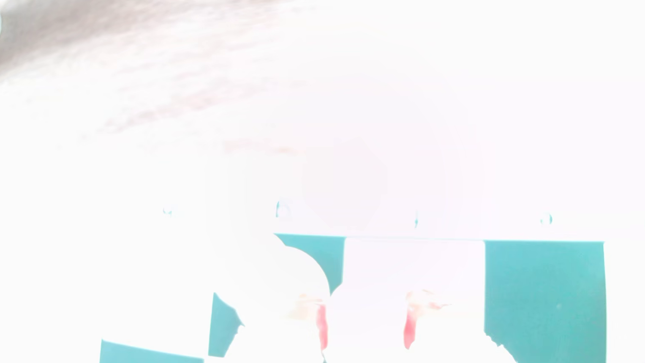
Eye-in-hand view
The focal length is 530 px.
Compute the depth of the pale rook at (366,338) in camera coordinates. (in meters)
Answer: 0.132
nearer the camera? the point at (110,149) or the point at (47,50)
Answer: point at (110,149)
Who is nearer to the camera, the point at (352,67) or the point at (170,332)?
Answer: point at (170,332)
